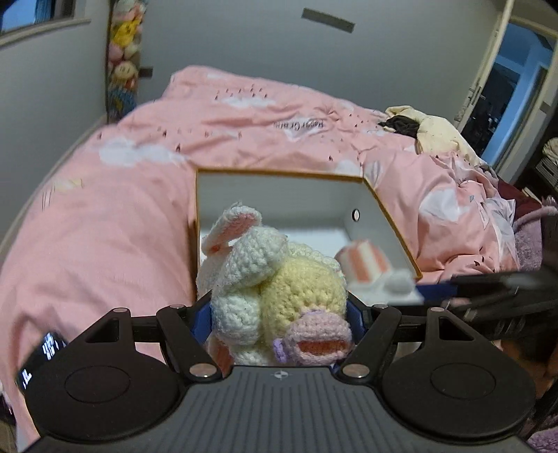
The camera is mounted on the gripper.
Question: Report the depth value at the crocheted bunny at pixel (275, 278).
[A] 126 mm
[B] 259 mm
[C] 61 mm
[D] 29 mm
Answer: A

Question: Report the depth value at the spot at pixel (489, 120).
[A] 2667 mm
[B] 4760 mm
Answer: A

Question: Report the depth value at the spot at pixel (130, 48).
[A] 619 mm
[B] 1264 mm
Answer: B

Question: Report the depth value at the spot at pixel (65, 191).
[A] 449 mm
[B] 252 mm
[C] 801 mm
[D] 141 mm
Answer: B

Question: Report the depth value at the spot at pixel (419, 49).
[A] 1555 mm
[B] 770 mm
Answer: A

